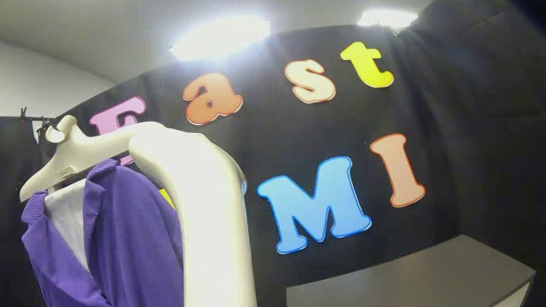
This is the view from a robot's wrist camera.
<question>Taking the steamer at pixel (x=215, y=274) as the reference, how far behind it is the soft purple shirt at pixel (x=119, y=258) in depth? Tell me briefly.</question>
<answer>Around 0.210 m, I think.</answer>
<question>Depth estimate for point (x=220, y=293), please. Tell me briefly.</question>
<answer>Somewhere near 0.089 m.</answer>
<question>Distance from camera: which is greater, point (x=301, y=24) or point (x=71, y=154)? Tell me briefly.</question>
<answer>Farther: point (x=301, y=24)</answer>
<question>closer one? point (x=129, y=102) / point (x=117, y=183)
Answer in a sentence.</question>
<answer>Point (x=117, y=183) is closer.</answer>
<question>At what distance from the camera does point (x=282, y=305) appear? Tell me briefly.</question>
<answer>Depth: 0.802 m.</answer>
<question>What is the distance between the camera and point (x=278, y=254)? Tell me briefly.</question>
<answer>0.848 m, roughly.</answer>
